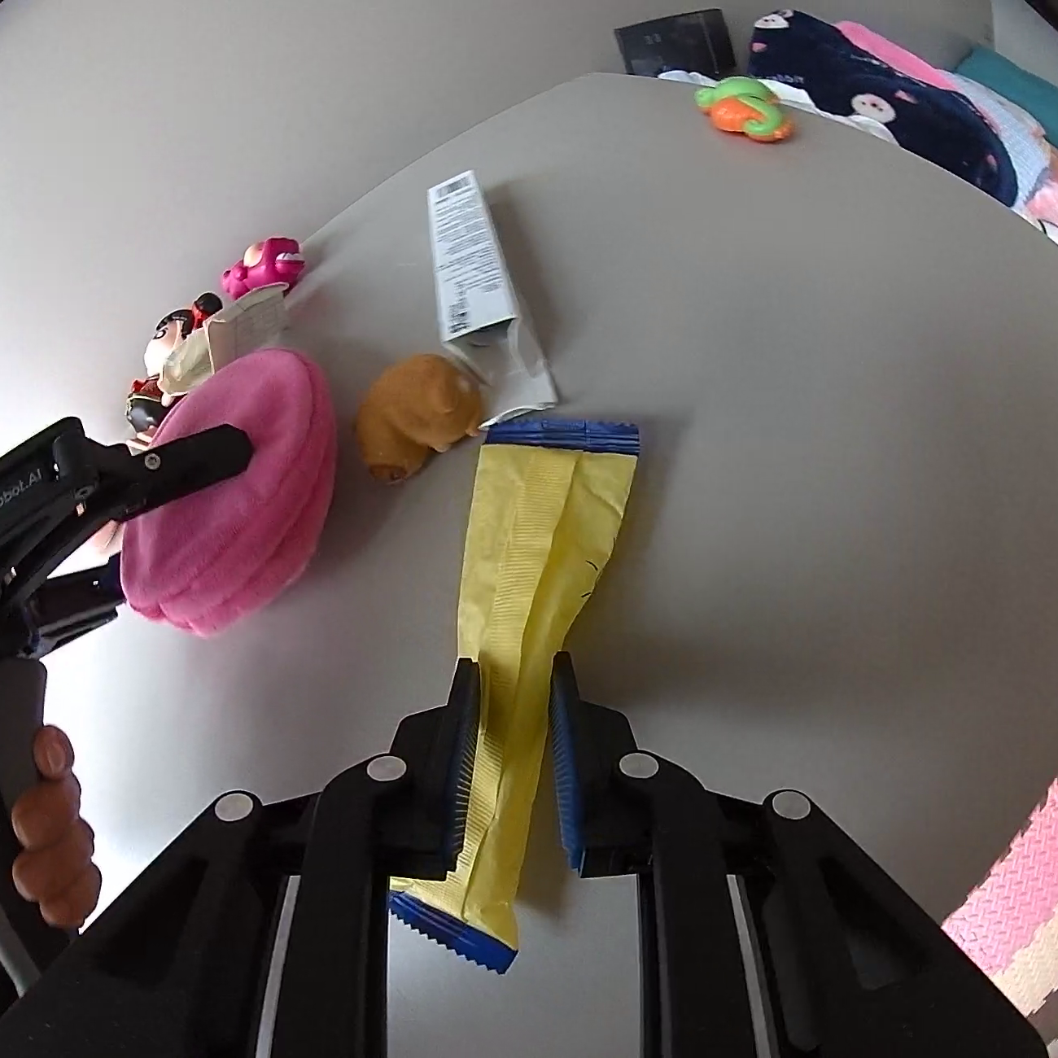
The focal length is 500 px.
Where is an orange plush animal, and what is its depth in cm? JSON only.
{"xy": [424, 402], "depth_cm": 15.0}
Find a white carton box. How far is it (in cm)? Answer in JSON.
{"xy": [483, 321], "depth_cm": 15.6}
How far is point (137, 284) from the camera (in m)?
0.246
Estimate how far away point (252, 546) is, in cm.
13.1
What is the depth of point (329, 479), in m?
0.155
